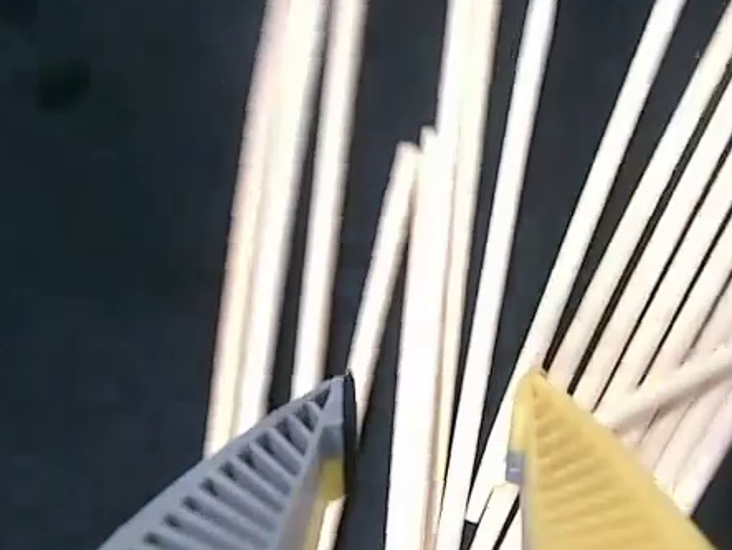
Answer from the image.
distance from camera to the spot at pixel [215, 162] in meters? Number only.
0.205
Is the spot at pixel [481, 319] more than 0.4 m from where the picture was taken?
No.
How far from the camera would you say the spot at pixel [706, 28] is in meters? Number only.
0.186
